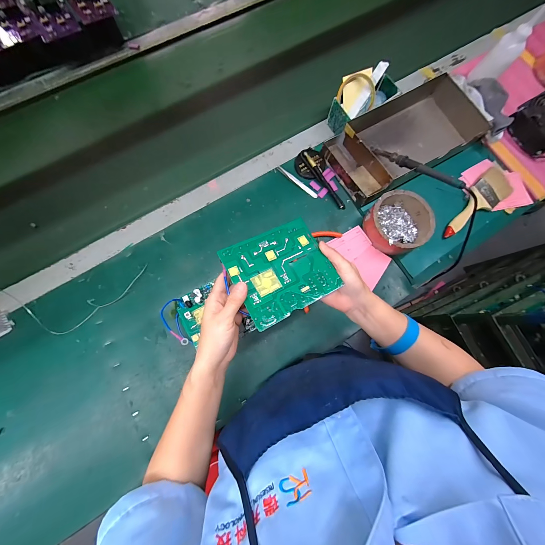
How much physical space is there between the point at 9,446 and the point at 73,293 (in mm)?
269

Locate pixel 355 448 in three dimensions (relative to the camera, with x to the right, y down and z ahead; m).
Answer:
(0.065, 0.137, 0.187)

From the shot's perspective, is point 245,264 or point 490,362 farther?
point 490,362

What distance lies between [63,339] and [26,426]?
0.149 m

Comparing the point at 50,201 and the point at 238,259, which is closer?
the point at 238,259

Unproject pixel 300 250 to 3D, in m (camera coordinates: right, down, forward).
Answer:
(0.039, -0.030, 0.328)

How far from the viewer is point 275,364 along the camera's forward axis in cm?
45.2

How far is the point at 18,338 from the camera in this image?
1.455ft

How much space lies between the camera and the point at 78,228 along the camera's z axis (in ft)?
1.643

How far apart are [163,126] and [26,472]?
0.704m

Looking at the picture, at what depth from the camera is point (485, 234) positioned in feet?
1.830

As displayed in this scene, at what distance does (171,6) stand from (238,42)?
0.703 feet

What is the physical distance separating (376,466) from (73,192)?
65.5 cm

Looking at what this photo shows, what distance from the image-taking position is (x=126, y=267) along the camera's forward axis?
1.583ft

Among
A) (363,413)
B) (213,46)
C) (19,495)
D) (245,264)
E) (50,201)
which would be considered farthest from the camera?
(213,46)

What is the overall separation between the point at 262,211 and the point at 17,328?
519mm

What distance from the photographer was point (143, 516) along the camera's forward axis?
21.9 centimetres

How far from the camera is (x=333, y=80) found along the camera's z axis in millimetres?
512

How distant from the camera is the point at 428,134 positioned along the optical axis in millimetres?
566

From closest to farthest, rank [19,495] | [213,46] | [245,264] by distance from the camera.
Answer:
[245,264]
[19,495]
[213,46]

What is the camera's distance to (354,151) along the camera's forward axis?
1.686ft

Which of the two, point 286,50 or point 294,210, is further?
point 286,50

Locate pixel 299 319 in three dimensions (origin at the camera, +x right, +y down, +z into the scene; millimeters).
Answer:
(54, 94, 475)
